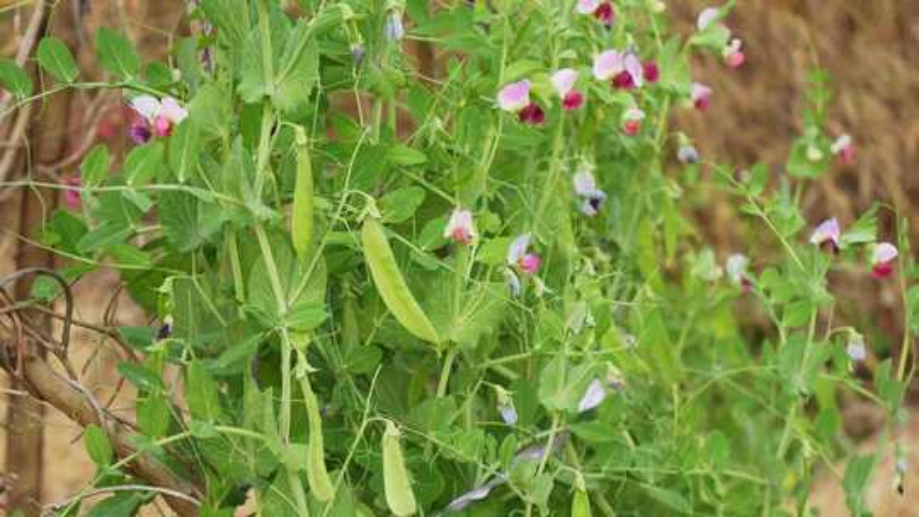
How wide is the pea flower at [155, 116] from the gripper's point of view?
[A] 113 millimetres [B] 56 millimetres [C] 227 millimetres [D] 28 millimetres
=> D
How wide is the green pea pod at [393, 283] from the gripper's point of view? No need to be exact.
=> 13 millimetres
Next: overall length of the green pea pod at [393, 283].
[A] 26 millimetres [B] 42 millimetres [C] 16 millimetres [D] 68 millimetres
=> D
